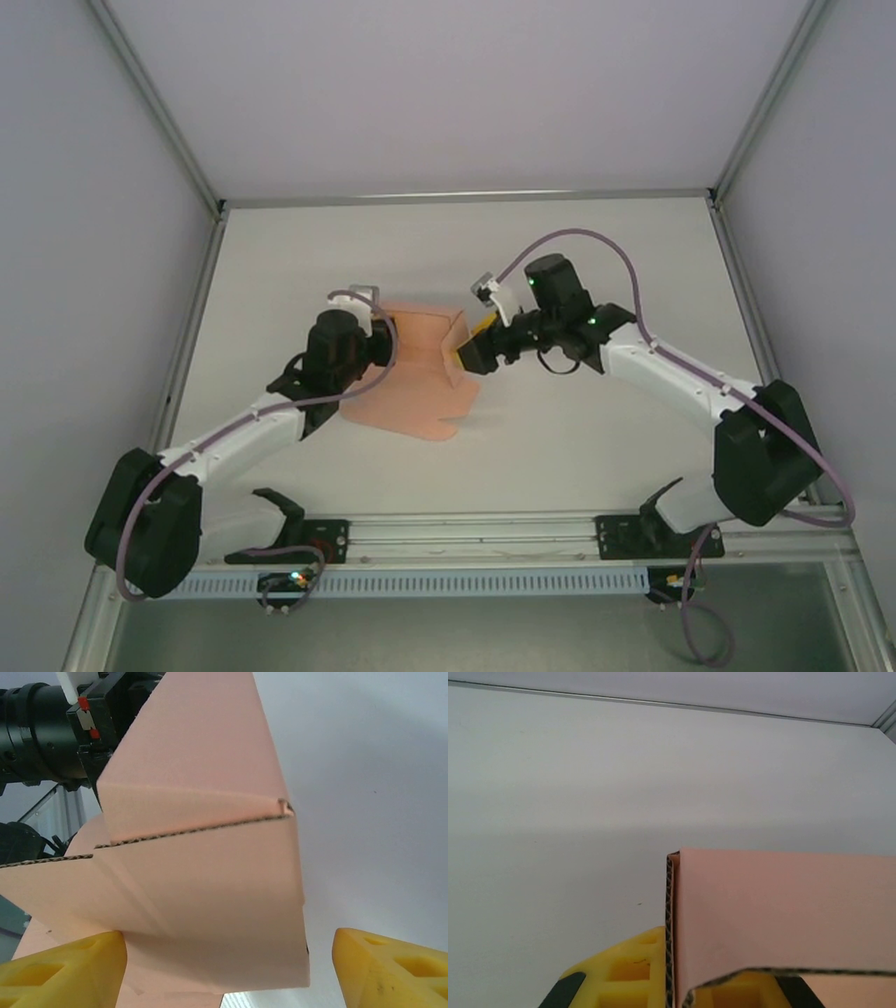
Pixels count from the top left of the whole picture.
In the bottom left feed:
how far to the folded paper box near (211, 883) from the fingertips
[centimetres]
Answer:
3.4 centimetres
